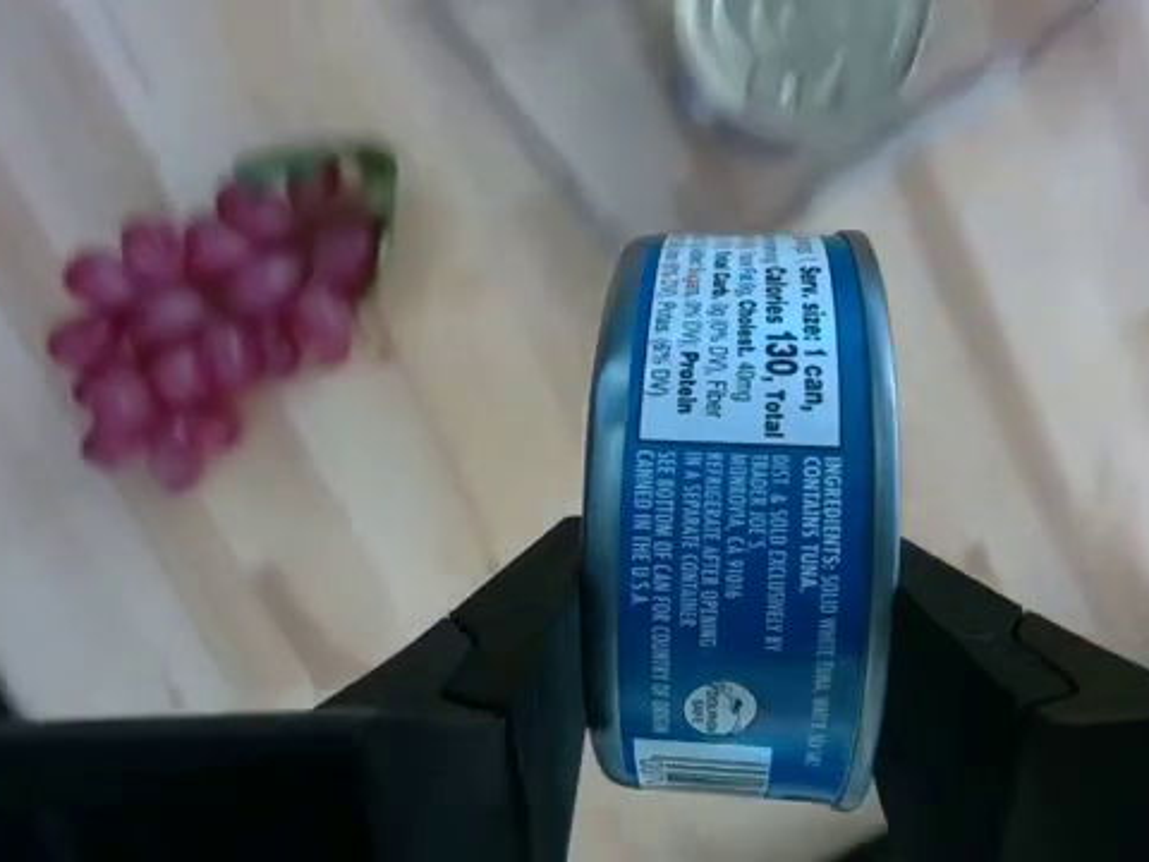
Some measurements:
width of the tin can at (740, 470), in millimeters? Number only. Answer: 33
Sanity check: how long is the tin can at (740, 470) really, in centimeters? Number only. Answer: 6.8
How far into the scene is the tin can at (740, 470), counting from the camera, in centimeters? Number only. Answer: 8.1
